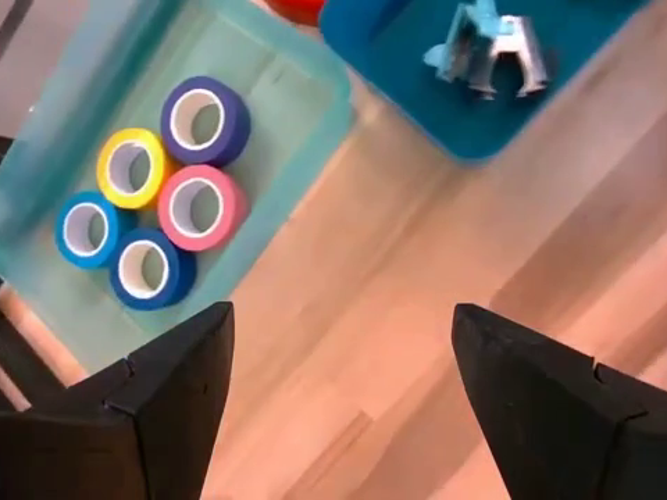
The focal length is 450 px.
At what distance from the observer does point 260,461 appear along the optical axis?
326 mm

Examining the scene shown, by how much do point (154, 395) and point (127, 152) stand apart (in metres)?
0.322

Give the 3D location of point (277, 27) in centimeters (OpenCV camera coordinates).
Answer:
(-4.0, -15.9, 31.8)

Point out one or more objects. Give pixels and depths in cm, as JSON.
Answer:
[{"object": "light blue stapler remover", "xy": [489, 43], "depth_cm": 26.0}, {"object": "tape", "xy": [166, 196], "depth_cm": 31.9}, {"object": "light teal tray", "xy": [25, 182], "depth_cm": 33.0}]

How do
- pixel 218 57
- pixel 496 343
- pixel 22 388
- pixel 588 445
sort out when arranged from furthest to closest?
pixel 22 388
pixel 218 57
pixel 496 343
pixel 588 445

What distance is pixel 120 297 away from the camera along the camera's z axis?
1.070 feet

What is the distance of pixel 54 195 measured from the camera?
362 millimetres

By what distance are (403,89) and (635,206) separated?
156 millimetres

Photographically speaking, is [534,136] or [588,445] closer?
[588,445]

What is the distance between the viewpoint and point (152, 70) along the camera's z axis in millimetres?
352

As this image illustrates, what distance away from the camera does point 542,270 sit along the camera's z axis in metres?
0.283

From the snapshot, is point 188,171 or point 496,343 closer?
point 496,343

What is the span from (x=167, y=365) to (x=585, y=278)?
272mm

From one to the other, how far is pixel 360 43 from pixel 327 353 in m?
0.212

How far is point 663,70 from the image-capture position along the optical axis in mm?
270

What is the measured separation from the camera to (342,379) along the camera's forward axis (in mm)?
313

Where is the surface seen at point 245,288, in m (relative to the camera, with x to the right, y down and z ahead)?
(-0.066, 0.029, 0.333)

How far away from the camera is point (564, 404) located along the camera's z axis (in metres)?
0.070
